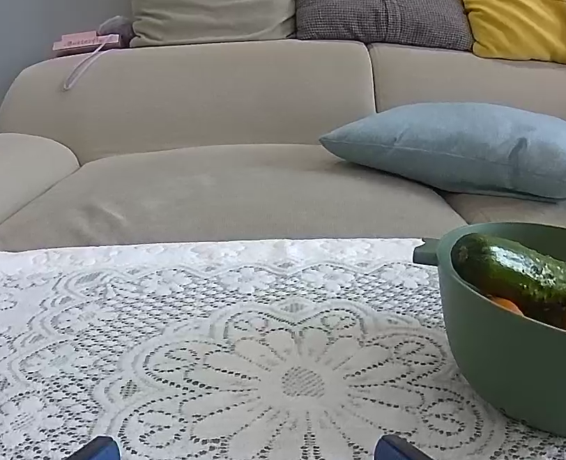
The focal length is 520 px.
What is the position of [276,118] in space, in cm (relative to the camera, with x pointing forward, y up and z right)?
(127.6, 27.9, -1.4)

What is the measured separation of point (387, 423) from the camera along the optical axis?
286 millimetres

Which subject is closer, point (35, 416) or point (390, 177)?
point (35, 416)

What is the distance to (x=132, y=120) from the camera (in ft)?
4.13

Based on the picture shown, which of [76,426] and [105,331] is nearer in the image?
[76,426]

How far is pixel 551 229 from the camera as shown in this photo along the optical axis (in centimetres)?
38.5

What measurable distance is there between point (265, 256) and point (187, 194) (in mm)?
263

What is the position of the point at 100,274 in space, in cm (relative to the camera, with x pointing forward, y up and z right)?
(49.9, -4.2, -18.3)

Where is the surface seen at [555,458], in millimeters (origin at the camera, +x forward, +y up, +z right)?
(248, -122, 159)

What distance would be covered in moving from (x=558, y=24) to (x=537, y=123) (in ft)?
2.66

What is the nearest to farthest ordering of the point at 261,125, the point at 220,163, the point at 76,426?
1. the point at 76,426
2. the point at 220,163
3. the point at 261,125

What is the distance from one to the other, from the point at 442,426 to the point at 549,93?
133.4 centimetres

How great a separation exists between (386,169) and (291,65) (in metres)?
0.56

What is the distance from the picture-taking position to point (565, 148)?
2.379ft

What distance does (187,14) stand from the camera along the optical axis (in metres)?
1.30

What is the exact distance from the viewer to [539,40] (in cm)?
131.4

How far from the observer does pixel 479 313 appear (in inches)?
10.38

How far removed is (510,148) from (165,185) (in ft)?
1.78

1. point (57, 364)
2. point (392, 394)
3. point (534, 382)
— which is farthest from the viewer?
point (57, 364)

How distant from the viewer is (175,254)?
0.55m

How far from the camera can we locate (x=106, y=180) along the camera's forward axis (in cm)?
88.1

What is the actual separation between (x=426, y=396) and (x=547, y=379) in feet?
0.30

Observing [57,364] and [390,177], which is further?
[390,177]
